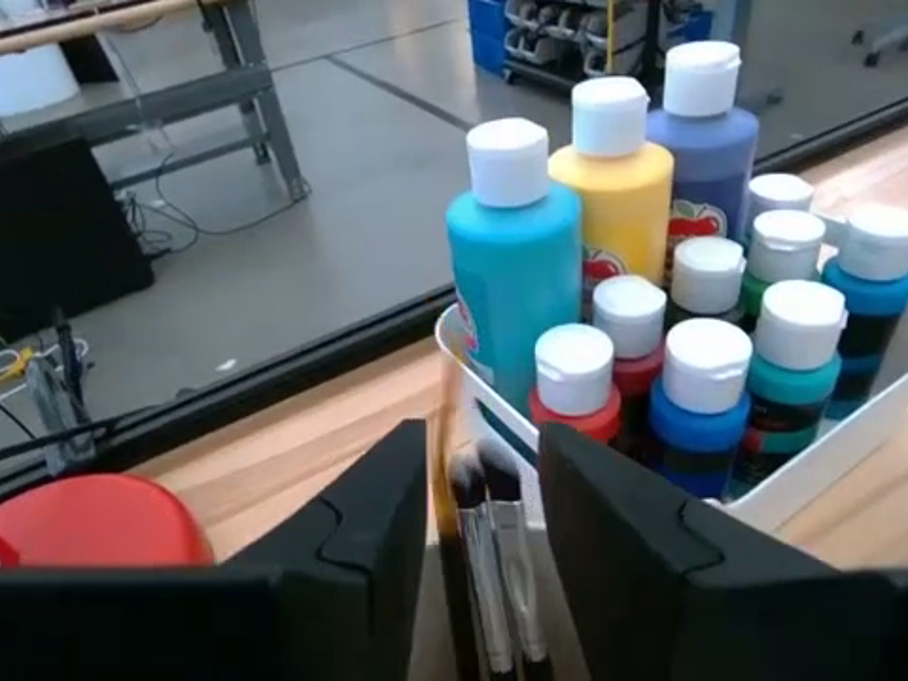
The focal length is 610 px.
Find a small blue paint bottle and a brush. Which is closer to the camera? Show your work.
Small blue paint bottle: pixel (511, 218), depth: about 21.0 cm
Brush: pixel (515, 577), depth: about 13.7 cm
Depths: 13.7 < 21.0
Closer to the camera: brush
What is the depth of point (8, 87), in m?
3.83
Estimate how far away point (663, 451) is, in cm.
22.4
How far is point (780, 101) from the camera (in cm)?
269.3
